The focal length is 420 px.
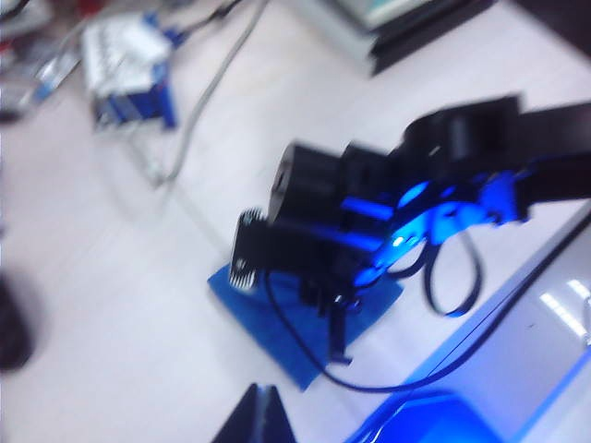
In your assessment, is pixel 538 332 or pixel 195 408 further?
pixel 538 332

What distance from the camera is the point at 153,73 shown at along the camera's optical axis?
550mm

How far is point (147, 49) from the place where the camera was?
1.798 feet

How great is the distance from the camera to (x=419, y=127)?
24.9cm

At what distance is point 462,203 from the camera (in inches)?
8.70

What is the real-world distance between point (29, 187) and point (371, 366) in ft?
1.444

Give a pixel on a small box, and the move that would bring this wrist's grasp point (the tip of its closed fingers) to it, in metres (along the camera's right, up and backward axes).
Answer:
(134,60), offset (-0.212, 0.250, -0.457)

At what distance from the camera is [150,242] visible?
47.8 cm

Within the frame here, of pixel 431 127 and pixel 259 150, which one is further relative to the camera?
pixel 259 150

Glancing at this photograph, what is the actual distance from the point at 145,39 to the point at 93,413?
45.1 centimetres

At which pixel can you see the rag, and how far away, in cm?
[274, 320], 43.7 cm

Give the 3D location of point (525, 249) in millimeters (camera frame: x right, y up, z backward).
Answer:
(273, -33, -517)

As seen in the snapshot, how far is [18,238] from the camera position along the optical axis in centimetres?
46.7

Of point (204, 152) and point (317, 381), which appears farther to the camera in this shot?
point (204, 152)

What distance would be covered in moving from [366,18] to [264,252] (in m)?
0.396

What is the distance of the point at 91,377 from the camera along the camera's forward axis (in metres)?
0.417

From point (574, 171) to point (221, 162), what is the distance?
1.319ft

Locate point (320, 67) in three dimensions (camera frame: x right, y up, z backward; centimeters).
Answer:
(2.5, 22.6, -61.3)

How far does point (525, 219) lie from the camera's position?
224 millimetres
